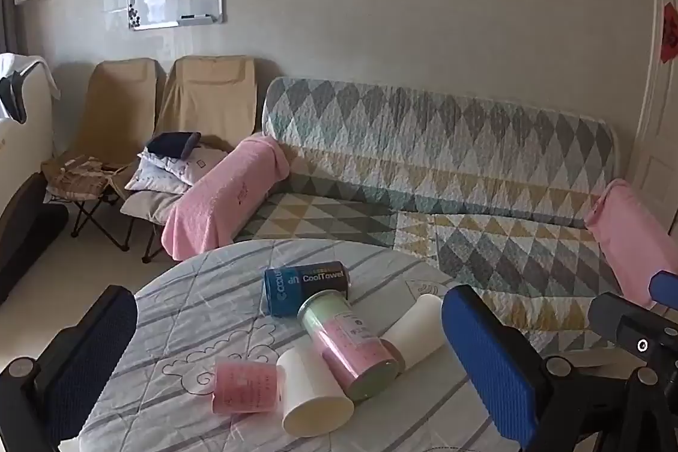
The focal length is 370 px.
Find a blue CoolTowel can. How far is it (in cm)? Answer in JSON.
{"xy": [289, 285], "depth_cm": 47.9}
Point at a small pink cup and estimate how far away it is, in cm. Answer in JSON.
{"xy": [246, 386], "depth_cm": 33.8}
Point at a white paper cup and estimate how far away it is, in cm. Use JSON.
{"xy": [316, 407], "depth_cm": 31.2}
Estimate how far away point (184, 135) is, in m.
1.64
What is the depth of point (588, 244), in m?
1.09
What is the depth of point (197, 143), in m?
1.68
